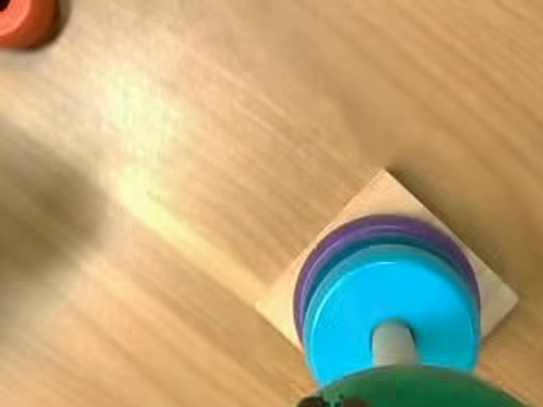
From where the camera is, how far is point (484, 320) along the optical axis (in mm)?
271

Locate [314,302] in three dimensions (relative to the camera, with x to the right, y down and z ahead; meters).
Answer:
(0.015, 0.035, 0.225)

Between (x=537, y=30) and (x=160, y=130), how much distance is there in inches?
6.99

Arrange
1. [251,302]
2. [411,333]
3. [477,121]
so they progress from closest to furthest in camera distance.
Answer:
[411,333] < [477,121] < [251,302]

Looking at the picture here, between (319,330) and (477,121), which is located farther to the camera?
(477,121)

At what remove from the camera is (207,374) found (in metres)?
0.313

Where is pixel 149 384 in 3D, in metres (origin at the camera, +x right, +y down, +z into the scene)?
(-0.059, 0.088, 0.317)

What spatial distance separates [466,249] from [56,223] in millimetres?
192

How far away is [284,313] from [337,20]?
0.134 metres

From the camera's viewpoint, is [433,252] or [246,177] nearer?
[433,252]

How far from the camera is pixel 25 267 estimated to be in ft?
1.052

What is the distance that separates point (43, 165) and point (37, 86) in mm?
37

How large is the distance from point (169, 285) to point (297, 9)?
0.143 meters

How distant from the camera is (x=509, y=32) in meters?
0.277

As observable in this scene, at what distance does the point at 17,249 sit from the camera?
32.1 cm

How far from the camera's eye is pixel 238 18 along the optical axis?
0.295 meters

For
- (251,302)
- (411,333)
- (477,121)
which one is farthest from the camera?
(251,302)

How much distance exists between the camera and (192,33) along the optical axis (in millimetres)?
299

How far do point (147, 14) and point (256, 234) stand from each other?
0.374 feet

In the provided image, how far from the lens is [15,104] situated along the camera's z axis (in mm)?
314

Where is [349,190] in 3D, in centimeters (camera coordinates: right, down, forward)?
(3.6, -0.6, 29.5)

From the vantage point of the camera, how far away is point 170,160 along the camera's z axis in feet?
1.003

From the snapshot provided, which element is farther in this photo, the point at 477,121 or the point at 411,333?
the point at 477,121
